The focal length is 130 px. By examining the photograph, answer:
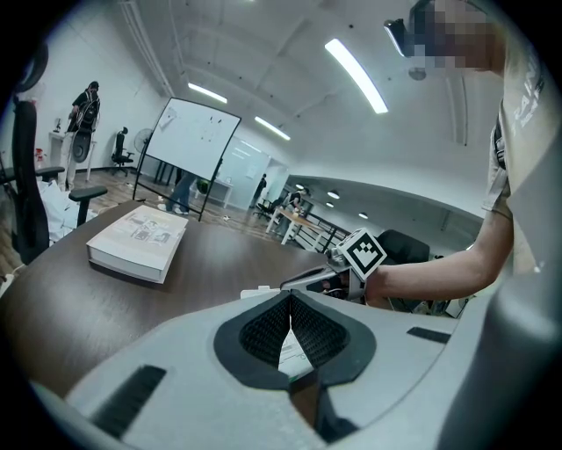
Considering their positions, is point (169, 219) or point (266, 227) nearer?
point (169, 219)

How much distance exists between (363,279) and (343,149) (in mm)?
4114

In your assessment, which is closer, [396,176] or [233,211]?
[396,176]

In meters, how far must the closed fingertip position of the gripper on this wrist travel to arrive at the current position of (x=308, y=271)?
0.18

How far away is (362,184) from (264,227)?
9.495 feet

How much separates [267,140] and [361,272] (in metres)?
5.41

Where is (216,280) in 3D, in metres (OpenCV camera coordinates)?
(-0.160, 0.129, 0.276)

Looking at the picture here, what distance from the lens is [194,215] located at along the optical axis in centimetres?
246.5

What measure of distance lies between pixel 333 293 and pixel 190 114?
2.31m

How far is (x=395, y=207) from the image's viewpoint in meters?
3.59

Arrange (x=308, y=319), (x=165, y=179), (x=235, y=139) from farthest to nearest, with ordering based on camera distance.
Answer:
(x=235, y=139)
(x=165, y=179)
(x=308, y=319)

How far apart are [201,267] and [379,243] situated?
932mm

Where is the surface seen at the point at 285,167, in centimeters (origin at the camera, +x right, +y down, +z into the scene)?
(0.5, -225.5, 495.0)

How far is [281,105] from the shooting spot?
336.9 centimetres

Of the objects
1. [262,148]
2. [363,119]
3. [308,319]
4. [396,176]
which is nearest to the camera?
[308,319]

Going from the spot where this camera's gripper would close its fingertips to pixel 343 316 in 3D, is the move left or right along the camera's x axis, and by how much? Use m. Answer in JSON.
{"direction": "right", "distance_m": 0.024}

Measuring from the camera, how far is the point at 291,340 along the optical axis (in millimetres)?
176

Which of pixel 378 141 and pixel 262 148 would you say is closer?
pixel 378 141

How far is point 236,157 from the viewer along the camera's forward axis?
14.049 ft

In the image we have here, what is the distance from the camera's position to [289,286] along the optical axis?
227 mm

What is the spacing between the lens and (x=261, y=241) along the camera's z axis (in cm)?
65.2

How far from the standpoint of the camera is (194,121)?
127.2 cm

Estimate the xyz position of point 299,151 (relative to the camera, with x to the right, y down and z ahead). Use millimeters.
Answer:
(525, -2916, 4870)

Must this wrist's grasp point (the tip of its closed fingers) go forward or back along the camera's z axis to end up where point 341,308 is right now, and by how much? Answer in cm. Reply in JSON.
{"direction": "back", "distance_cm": 3.9}

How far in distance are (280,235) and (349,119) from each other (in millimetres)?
3676

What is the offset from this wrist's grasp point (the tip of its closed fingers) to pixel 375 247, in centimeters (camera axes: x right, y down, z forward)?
(14.2, -1.6, 8.8)

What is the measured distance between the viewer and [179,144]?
51.83 inches
